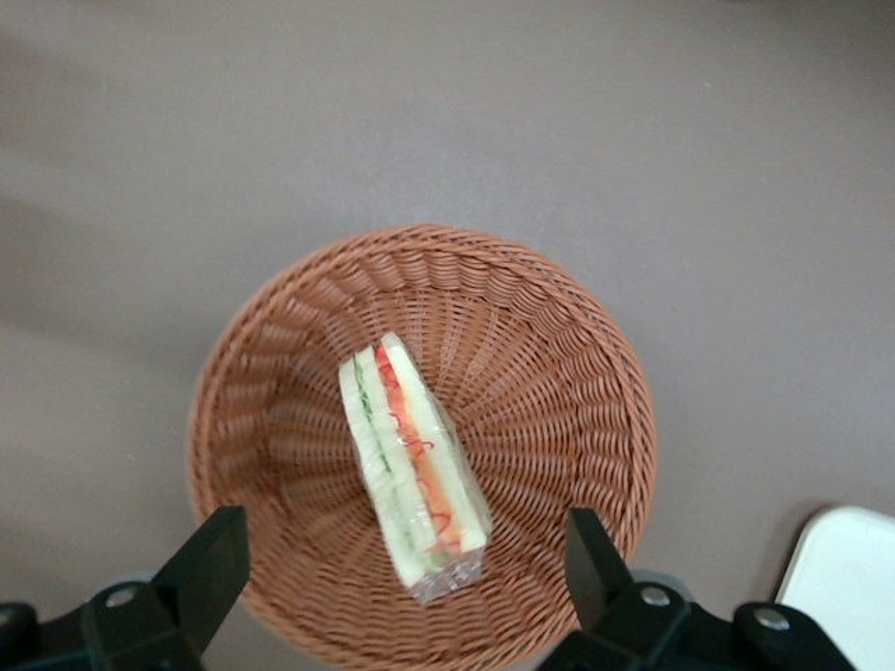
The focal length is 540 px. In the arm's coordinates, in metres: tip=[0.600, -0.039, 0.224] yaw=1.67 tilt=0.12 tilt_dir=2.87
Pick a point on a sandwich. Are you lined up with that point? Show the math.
Sandwich: at (410, 469)
Spot straight below the gripper: (417, 422)
Offset right in the image ≈ -0.004 m
Offset up in the image ≈ -0.023 m
Image right, in the arm's axes = (cos(yaw), sin(yaw)) = (cos(1.67), sin(1.67)) = (-0.099, 0.995)
Image up, in the arm's axes = (-sin(yaw), cos(yaw)) = (-0.995, -0.099)
Move = offset right × image right + offset up × image up = -0.004 × (-0.099, 0.995) + (-0.023) × (-0.995, -0.099) = (0.023, -0.002) m
New position = tip + move = (0.600, -0.039) + (0.023, -0.002) = (0.623, -0.041) m
Distance to move = √(0.023² + (-0.002)²) = 0.023 m
Lined up (within 0.02 m)? 0.023 ≥ 0.02, so no
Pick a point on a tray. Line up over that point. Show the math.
Tray: at (850, 580)
Spot straight below the gripper: (417, 422)
Offset right in the image ≈ 0.329 m
Offset up in the image ≈ -0.148 m
Image right, in the arm's axes = (cos(yaw), sin(yaw)) = (cos(1.67), sin(1.67)) = (-0.099, 0.995)
Image up, in the arm's axes = (-sin(yaw), cos(yaw)) = (-0.995, -0.099)
Move = offset right × image right + offset up × image up = 0.329 × (-0.099, 0.995) + (-0.148) × (-0.995, -0.099) = (0.115, 0.342) m
New position = tip + move = (0.600, -0.039) + (0.115, 0.342) = (0.715, 0.303) m
Distance to move = √(0.115² + 0.342²) = 0.361 m
Lined up to begin with (within 0.02 m)? 0.361 ≥ 0.02, so no
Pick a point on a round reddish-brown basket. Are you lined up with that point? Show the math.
Round reddish-brown basket: at (572, 364)
Spot straight below the gripper: (417, 422)
Offset right in the image ≈ 0.104 m
Offset up in the image ≈ 0.025 m
Image right, in the arm's axes = (cos(yaw), sin(yaw)) = (cos(1.67), sin(1.67)) = (-0.099, 0.995)
Image up, in the arm's axes = (-sin(yaw), cos(yaw)) = (-0.995, -0.099)
Move = offset right × image right + offset up × image up = 0.104 × (-0.099, 0.995) + 0.025 × (-0.995, -0.099) = (-0.035, 0.101) m
New position = tip + move = (0.600, -0.039) + (-0.035, 0.101) = (0.565, 0.062) m
Distance to move = √((-0.035)² + 0.101²) = 0.107 m
Lined up (within 0.02 m)? 0.107 ≥ 0.02, so no
